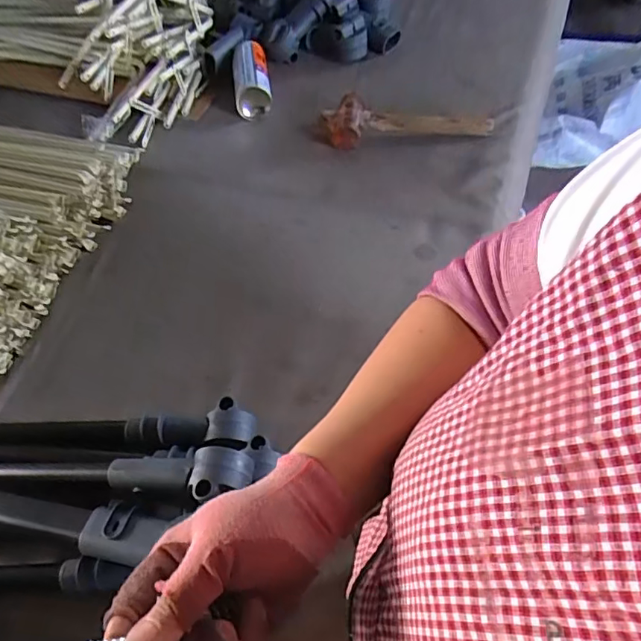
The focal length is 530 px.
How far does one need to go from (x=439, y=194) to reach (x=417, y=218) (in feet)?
0.186

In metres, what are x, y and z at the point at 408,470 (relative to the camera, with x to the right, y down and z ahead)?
(0.047, 0.081, 0.281)

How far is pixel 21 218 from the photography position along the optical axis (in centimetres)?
77.9

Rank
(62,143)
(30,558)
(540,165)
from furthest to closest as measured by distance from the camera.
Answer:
(540,165) > (62,143) > (30,558)

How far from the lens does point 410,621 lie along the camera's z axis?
0.240m

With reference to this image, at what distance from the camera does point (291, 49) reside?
1.159 metres

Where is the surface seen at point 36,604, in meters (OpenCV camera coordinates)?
(-0.338, 0.339, 0.576)

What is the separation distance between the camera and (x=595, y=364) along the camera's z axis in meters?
0.208

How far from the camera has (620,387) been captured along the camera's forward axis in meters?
0.195

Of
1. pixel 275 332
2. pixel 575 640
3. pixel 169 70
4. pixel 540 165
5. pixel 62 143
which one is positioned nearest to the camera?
pixel 575 640

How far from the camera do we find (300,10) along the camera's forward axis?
1134 mm

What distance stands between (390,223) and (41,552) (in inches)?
26.62

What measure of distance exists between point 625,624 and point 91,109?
115.8 centimetres

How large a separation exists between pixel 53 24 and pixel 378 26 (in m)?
0.713

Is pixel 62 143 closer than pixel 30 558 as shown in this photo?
No

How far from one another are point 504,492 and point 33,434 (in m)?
0.653

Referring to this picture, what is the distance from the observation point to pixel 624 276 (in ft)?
0.691

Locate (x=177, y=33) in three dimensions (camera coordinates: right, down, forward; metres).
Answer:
(-0.294, -0.574, 1.121)

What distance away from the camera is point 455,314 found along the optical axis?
350 millimetres

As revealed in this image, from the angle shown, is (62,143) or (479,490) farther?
(62,143)

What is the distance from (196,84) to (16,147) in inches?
14.39

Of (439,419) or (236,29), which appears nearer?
(439,419)

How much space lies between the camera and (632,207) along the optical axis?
21.2cm
